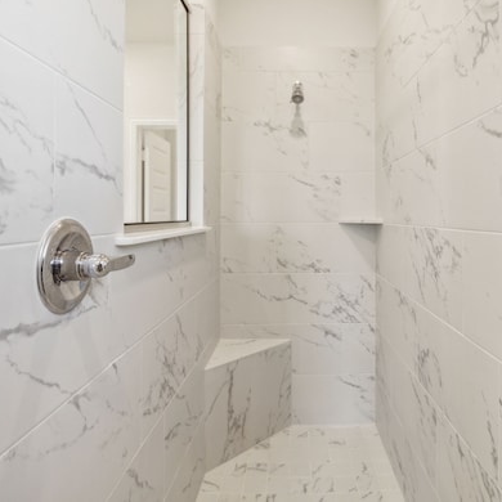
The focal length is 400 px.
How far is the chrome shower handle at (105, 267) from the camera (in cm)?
63.7
